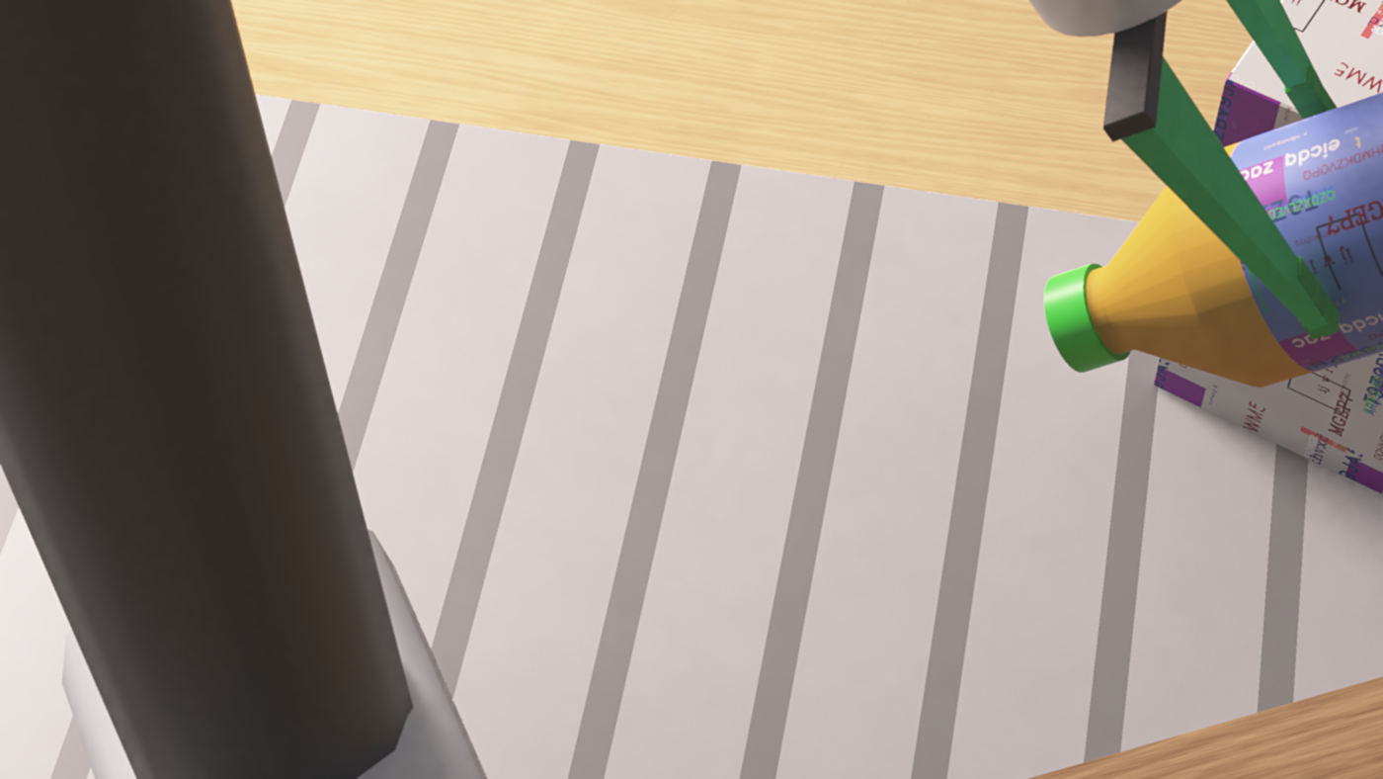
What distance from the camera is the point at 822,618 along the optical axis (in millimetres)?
1002

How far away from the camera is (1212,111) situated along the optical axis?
1989mm

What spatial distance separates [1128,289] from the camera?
83.4 cm

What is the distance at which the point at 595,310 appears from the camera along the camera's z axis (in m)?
1.08

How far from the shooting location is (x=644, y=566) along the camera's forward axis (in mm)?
1014

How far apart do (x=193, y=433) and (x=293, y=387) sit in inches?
1.10

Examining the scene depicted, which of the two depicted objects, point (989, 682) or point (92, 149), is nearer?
point (92, 149)

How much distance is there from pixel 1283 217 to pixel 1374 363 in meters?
0.21

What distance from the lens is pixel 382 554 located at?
83.4cm

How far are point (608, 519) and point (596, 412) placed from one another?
0.154 feet

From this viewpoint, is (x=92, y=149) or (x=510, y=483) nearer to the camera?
(x=92, y=149)

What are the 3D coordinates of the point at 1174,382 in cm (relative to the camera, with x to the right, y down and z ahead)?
(17.5, -0.3, 105.7)

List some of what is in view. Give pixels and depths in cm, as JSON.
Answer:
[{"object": "bottle", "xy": [1215, 294], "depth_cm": 80.6}]

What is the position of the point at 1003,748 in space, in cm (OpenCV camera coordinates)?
(10.4, 12.0, 97.2)

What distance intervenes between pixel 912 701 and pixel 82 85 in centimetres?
51.6

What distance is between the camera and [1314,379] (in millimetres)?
1013

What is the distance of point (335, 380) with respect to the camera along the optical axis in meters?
1.06

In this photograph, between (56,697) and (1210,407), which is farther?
(1210,407)
